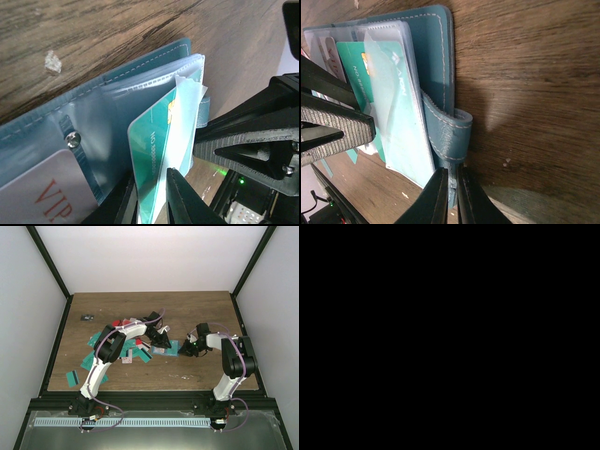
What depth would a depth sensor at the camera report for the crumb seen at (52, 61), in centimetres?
5.3
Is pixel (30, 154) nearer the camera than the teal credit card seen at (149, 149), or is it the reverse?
pixel (30, 154)
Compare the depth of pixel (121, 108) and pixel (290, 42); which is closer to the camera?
pixel (121, 108)
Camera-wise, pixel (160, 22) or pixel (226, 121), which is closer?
pixel (160, 22)
